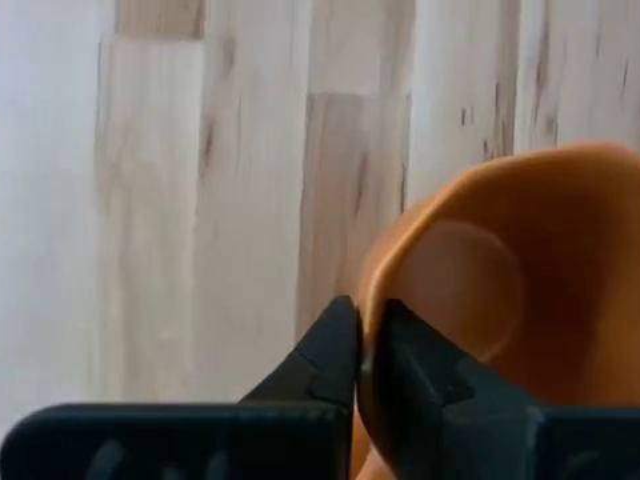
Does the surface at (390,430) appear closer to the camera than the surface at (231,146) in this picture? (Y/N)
Y
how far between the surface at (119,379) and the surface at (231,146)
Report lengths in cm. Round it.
around 11 cm
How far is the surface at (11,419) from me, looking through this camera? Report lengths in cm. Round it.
around 18 cm
